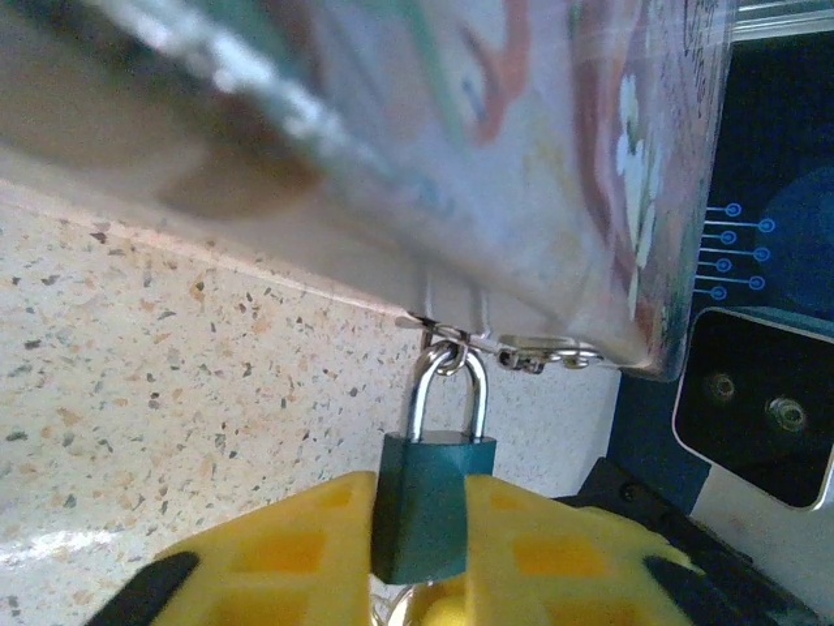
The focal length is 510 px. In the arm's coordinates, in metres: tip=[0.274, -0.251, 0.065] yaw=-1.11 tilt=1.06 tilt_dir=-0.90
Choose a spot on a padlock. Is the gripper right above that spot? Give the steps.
Padlock: pixel (424, 506)
Spot straight below the gripper: (423, 498)
Error right in the picture ≈ -0.004 m
Error up in the picture ≈ 0.002 m
Picture right, in the arm's axes = (cos(yaw), sin(yaw)) = (cos(-1.11), sin(-1.11)) = (0.445, -0.896)
Picture up, in the arm's axes = (-sin(yaw), cos(yaw)) = (0.896, 0.445)
Move = error right * picture right + error up * picture up = -0.004 * (0.445, -0.896) + 0.002 * (0.896, 0.445) = (0.000, 0.004) m
Goal = tip + move = (0.274, -0.251) + (0.000, 0.004) = (0.274, -0.247) m
Distance to move = sqrt(0.000^2 + 0.004^2) = 0.004 m
Lined up (within 0.02 m)? 0.004 < 0.02, so yes
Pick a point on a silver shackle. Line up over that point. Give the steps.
Silver shackle: pixel (443, 391)
Spot straight below the gripper: (423, 498)
Error right in the picture ≈ 0.107 m
Error up in the picture ≈ -0.035 m, ignoring height (the point only appears above the landing spot because of the viewpoint)
Picture right, in the arm's axes = (cos(yaw), sin(yaw)) = (cos(-1.11), sin(-1.11)) = (0.445, -0.896)
Picture up, in the arm's axes = (-sin(yaw), cos(yaw)) = (0.896, 0.445)
Move = error right * picture right + error up * picture up = 0.107 * (0.445, -0.896) + (-0.035) * (0.896, 0.445) = (0.016, -0.111) m
Goal = tip + move = (0.274, -0.251) + (0.016, -0.111) = (0.290, -0.362) m
Distance to move = sqrt(0.016^2 + (-0.111)^2) = 0.112 m
Already lined up (within 0.02 m)? 0.112 >= 0.02, so no
